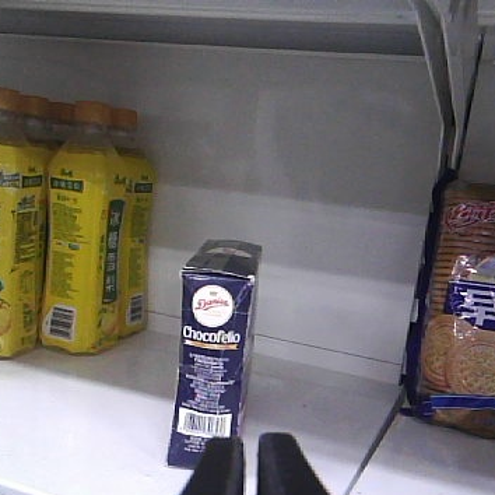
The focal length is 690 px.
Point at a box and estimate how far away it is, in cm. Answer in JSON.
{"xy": [213, 357], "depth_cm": 38.6}
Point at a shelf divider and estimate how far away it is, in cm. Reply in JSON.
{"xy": [436, 83], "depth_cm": 47.8}
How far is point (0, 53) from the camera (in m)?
0.724
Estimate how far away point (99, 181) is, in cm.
57.0
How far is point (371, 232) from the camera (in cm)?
61.8
